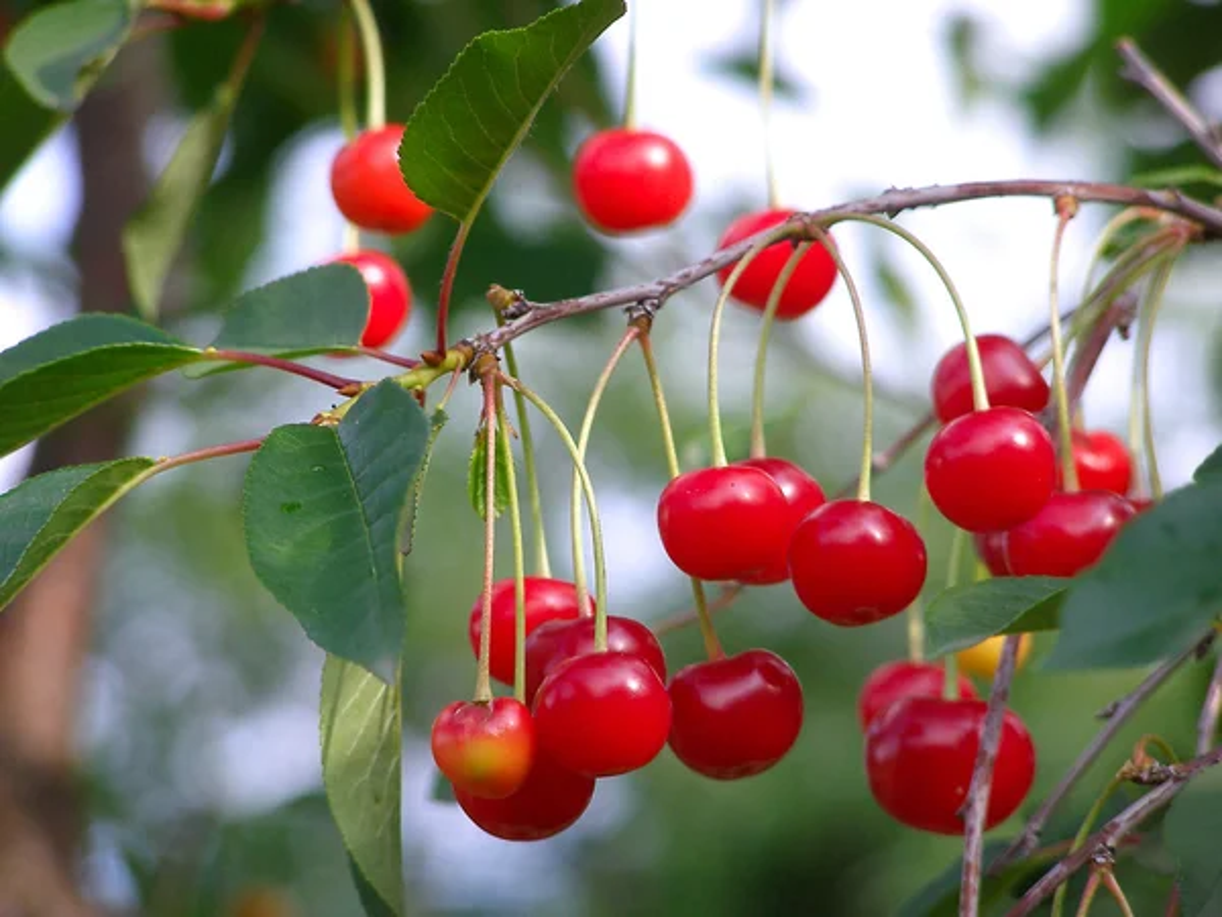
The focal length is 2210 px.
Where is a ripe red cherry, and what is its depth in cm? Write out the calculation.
Pixel: (943, 763)
Endpoints: (866, 757), (1033, 769)
Size in the image = √((1033 − 866)² + (769 − 757)²) = 167 px
Actual size ≈ 2.2 cm
Depth = focal length × actual size / size in the image = 2210 × 2.2 / 167 = 29.1 cm
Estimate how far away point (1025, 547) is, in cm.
27.4
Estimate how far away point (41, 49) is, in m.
0.340
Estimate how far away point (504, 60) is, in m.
0.269
